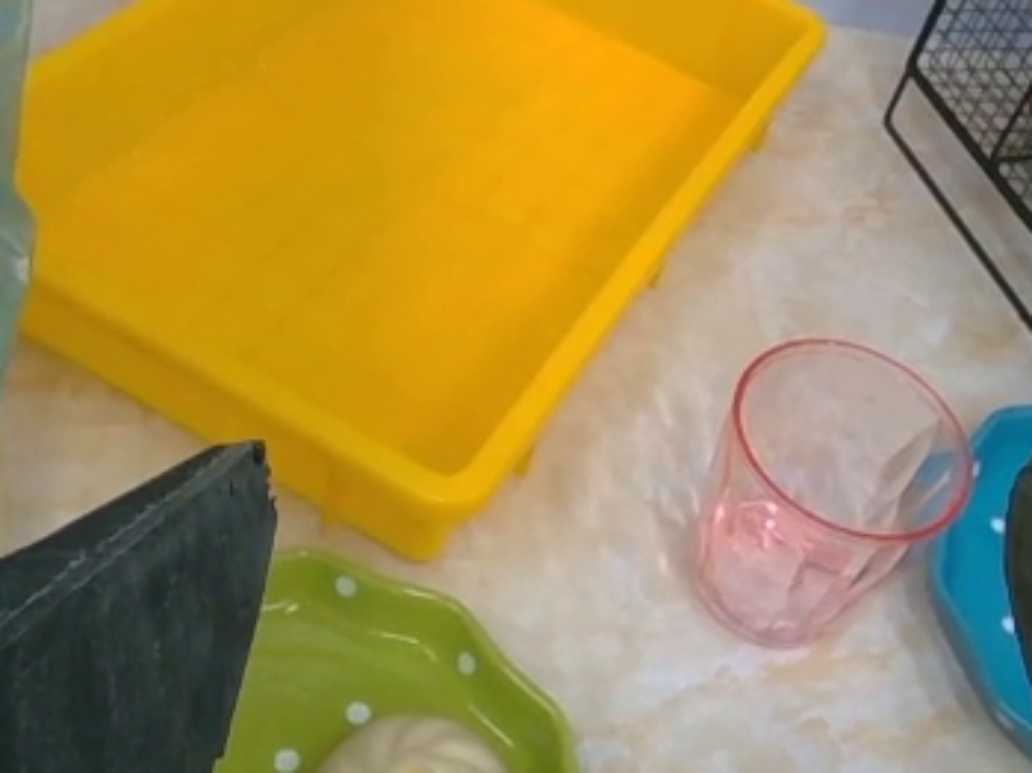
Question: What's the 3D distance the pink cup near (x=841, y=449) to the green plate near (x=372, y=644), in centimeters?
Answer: 18.0 centimetres

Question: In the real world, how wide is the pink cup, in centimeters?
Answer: 10.7 centimetres

